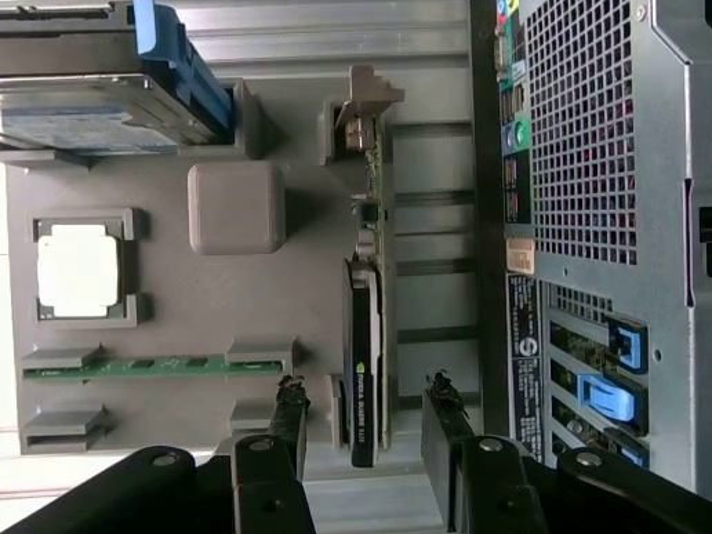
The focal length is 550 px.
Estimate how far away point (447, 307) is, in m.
0.318
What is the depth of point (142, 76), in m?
0.159
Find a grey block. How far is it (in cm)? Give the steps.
Pixel: (236, 198)
Edges: (189, 209), (284, 207)
Size in pixels = √((284 − 189)² + (209 − 207)²) = 95 px
True size ≈ 3.0 cm
Depth = focal length × true size / size in pixels = 550 × 3.0 / 95 = 17.4 cm
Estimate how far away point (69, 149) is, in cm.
27.5
